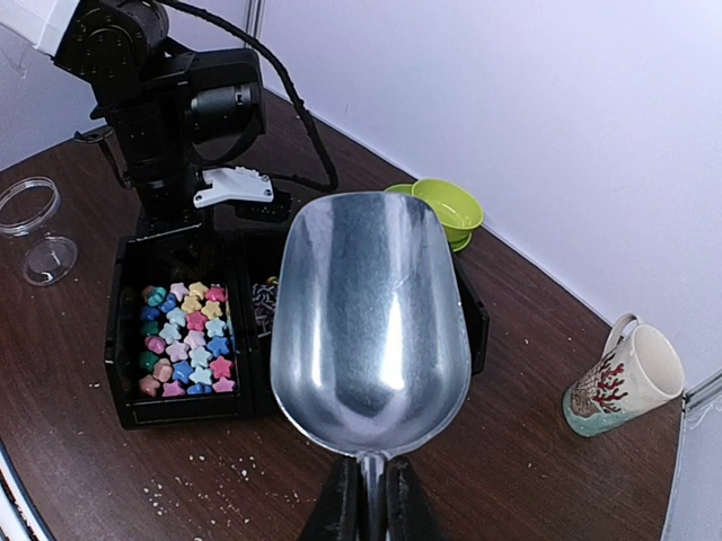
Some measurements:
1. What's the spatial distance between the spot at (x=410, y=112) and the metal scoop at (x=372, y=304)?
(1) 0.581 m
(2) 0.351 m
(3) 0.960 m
(1)
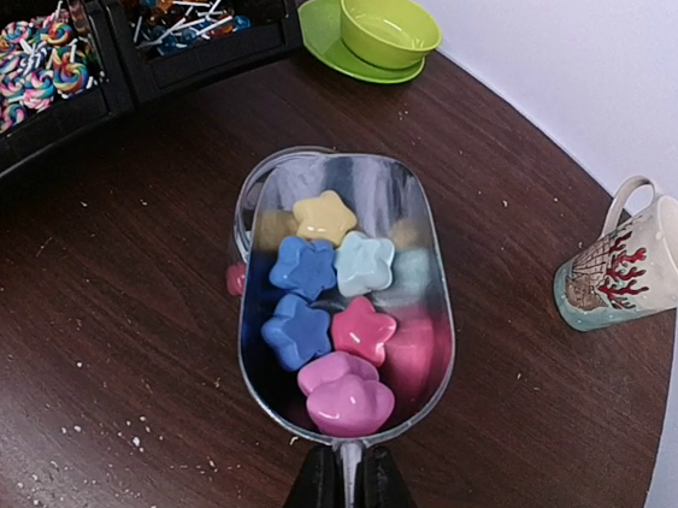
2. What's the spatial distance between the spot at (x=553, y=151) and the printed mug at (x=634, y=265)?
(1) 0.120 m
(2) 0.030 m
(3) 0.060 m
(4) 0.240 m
(4)
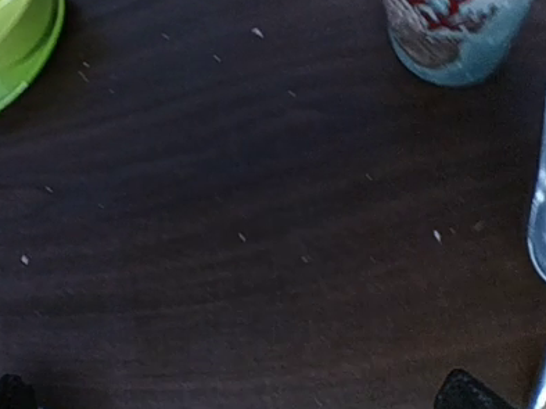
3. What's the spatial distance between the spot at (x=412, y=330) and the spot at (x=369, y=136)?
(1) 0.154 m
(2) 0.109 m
(2)
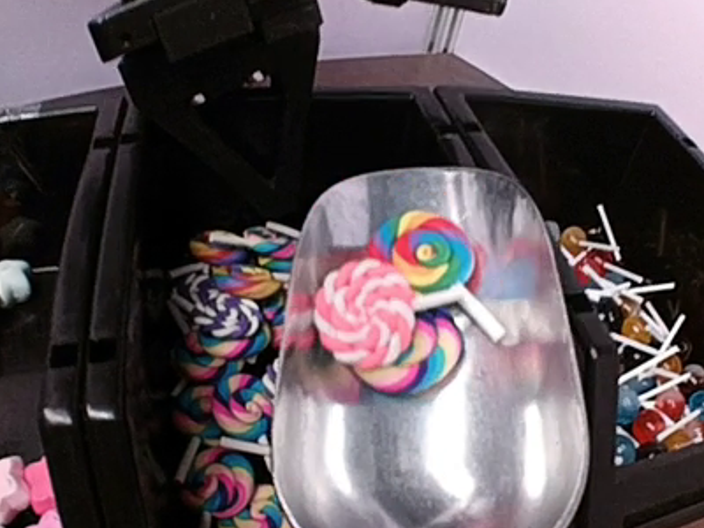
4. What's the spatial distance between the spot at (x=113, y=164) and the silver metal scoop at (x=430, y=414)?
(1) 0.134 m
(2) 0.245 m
(1)
